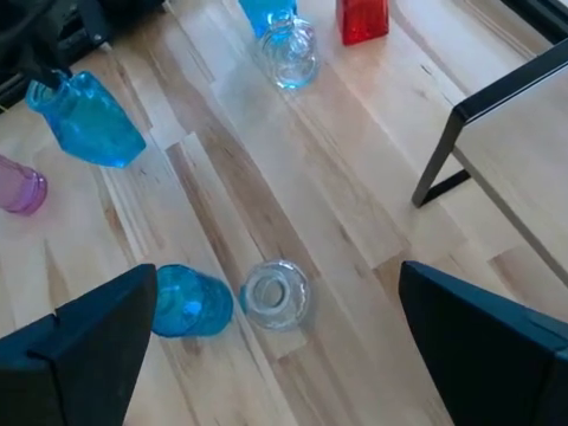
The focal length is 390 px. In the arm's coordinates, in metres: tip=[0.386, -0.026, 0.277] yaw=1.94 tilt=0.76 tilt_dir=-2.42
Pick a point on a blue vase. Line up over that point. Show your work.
Blue vase: pixel (97, 135)
Going straight down, the gripper lands at: (348, 328)
Offset right in the image ≈ -0.228 m
Offset up in the image ≈ 0.188 m
Image right, in the arm's axes = (cos(yaw), sin(yaw)) = (cos(1.94), sin(1.94)) = (-0.361, 0.933)
Image up, in the arm's axes = (-sin(yaw), cos(yaw)) = (-0.933, -0.361)
Move = offset right * image right + offset up * image up = -0.228 * (-0.361, 0.933) + 0.188 * (-0.933, -0.361) = (-0.093, -0.281) m
Target = tip + move = (0.386, -0.026) + (-0.093, -0.281) = (0.293, -0.307) m
Distance to move = sqrt((-0.093)^2 + (-0.281)^2) = 0.296 m
Lined up to begin with (within 0.02 m)? 0.296 >= 0.02, so no
